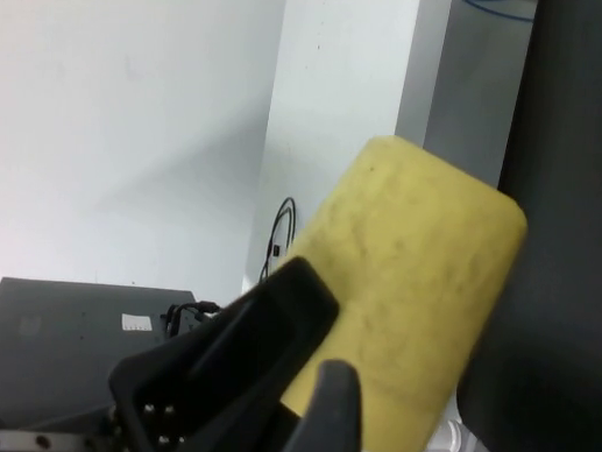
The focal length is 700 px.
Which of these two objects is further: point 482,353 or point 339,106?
point 339,106

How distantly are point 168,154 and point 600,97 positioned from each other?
844 mm

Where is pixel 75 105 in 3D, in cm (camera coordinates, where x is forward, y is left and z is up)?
(113.4, 36.5, 19.5)

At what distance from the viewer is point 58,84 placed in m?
1.12

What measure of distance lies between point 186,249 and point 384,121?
2.075 ft

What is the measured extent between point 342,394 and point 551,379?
0.44m

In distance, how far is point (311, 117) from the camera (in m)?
0.97

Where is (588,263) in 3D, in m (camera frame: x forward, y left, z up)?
(0.479, -0.193, -0.025)

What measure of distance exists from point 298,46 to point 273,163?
0.632 feet

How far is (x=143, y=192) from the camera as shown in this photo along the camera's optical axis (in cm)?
121.5

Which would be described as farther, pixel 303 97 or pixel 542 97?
pixel 303 97

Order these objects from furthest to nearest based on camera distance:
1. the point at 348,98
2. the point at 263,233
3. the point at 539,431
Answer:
the point at 263,233 → the point at 348,98 → the point at 539,431

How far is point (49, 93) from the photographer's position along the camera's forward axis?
43.93 inches

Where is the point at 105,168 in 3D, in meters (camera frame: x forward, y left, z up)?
(1.180, 0.329, 0.097)

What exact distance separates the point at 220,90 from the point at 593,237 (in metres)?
0.84

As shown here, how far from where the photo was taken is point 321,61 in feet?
3.14

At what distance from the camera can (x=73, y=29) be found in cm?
110.0

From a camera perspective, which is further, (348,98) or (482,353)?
(348,98)

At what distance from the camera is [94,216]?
3.926 feet

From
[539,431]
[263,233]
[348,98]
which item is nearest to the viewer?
[539,431]

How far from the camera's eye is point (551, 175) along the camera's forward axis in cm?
52.9

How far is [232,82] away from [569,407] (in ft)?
2.88

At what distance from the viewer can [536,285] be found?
533mm
